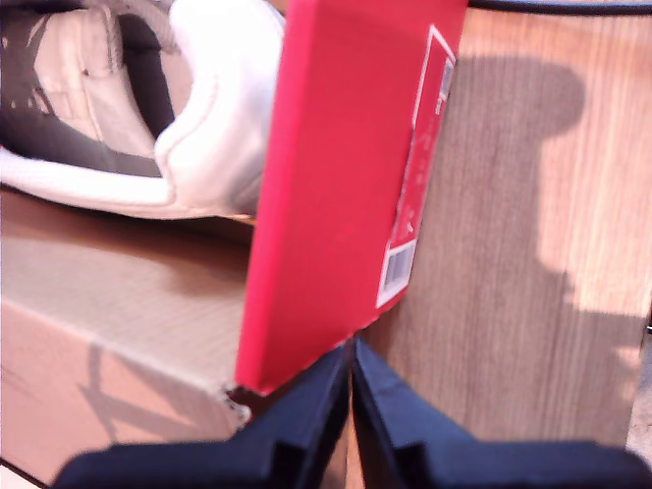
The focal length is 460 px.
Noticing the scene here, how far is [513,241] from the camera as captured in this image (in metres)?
0.166

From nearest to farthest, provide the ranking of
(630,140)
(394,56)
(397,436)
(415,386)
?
(397,436) < (394,56) < (630,140) < (415,386)

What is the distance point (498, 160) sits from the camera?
0.165m

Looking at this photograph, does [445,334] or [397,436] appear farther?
[445,334]

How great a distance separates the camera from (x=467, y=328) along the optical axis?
176 mm

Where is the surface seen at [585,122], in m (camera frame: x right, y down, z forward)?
(0.082, -0.043, 0.153)

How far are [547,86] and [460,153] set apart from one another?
1.37 inches

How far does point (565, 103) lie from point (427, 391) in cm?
11.8

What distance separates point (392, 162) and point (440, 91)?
0.137 feet

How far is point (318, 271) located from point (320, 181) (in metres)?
0.021

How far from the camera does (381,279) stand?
143 mm

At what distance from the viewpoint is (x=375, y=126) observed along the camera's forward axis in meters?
0.111

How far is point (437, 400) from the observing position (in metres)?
0.185

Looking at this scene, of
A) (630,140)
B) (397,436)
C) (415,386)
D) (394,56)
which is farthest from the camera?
(415,386)

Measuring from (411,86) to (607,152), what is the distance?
74 mm

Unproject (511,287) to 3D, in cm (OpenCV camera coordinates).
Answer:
(6.3, 1.2, 16.8)

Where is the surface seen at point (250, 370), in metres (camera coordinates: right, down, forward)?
(-0.018, 0.024, 0.094)

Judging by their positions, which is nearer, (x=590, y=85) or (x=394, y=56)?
(x=394, y=56)

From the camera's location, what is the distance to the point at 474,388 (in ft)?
0.584

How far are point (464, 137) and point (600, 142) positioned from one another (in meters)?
0.044

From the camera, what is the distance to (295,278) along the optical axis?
0.318ft

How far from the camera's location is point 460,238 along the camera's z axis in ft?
0.568
